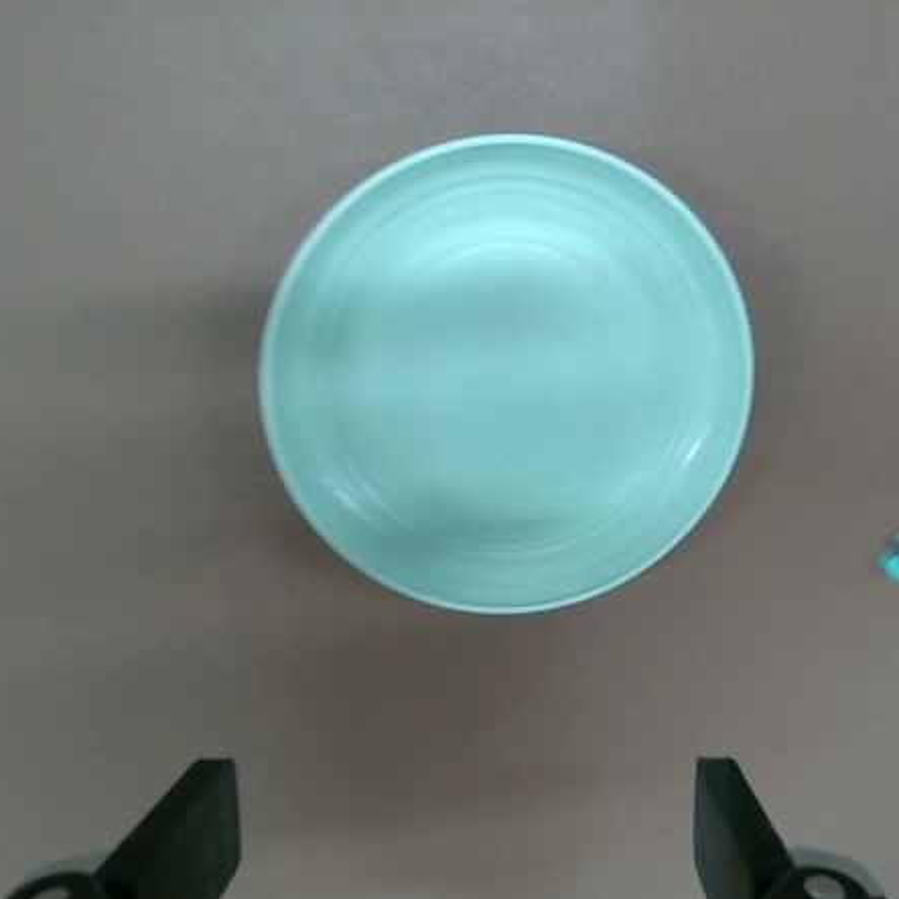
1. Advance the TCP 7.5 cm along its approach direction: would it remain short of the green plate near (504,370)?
yep
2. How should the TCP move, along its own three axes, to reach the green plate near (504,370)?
right by 0.4 cm, up by 9.3 cm, forward by 17.9 cm
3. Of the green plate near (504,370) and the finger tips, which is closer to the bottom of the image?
the finger tips
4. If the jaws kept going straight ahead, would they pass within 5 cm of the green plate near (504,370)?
nope
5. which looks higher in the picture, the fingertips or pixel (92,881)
the fingertips
